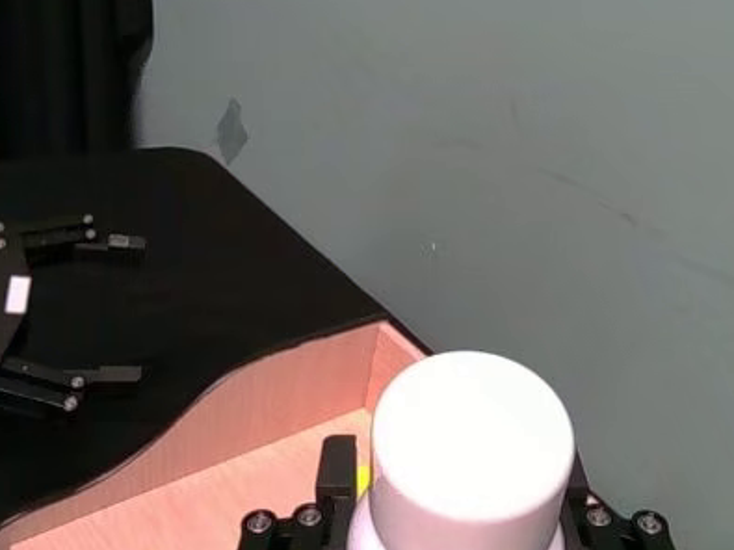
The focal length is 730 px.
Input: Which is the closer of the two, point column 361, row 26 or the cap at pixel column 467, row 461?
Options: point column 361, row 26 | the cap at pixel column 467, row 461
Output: the cap at pixel column 467, row 461
